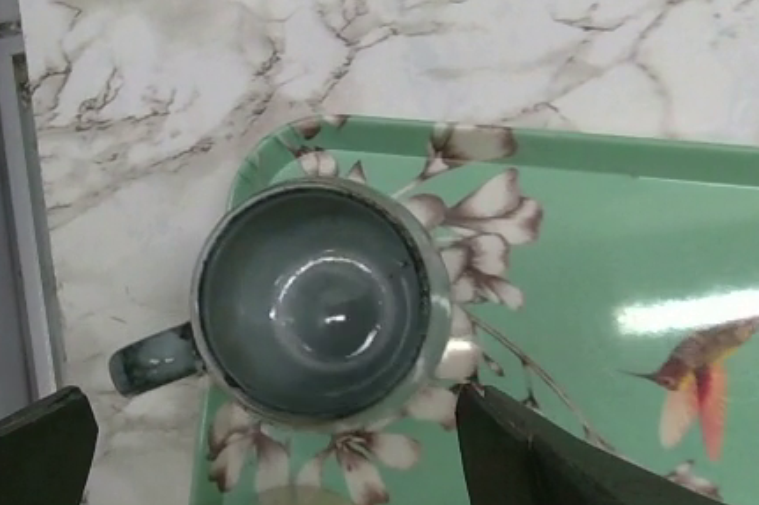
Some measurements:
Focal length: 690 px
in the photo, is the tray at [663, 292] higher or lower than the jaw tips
The tray at [663, 292] is higher in the photo.
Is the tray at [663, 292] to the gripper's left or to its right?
From what I can see, right.
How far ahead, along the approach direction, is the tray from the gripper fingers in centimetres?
Roughly 11.2 centimetres ahead of the tips.
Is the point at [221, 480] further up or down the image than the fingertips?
The point at [221, 480] is further down in the image.
